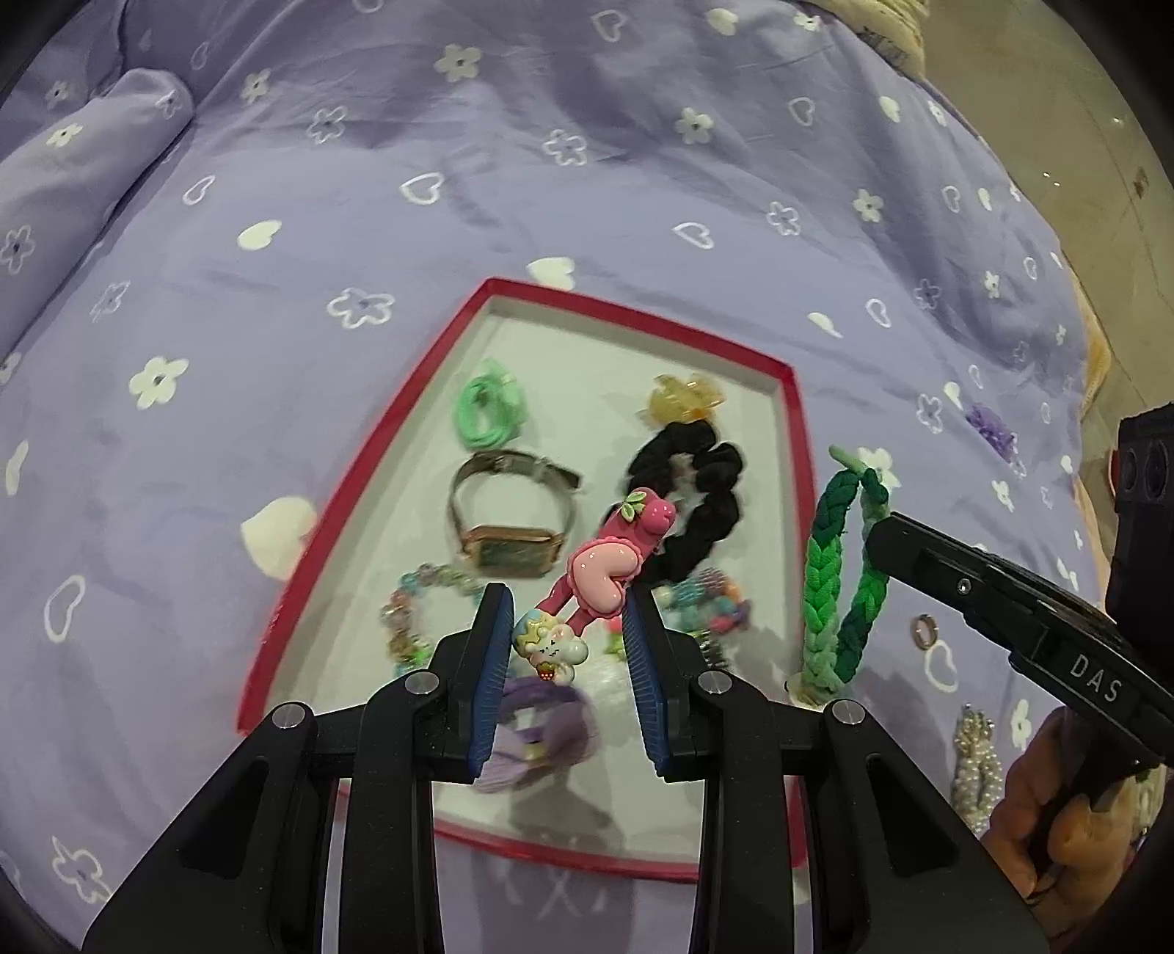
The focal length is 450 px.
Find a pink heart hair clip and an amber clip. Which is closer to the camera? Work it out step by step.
Pink heart hair clip: at (602, 580), depth ~ 11.7 cm
Amber clip: at (681, 398), depth ~ 23.8 cm
Compare the depths: 11.7 < 23.8
Answer: pink heart hair clip
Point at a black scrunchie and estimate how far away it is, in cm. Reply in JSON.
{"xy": [696, 498], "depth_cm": 21.8}
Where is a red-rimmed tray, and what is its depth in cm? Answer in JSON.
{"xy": [800, 456], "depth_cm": 23.3}
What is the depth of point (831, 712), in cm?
6.4
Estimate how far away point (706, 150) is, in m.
0.36
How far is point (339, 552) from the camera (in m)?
0.17
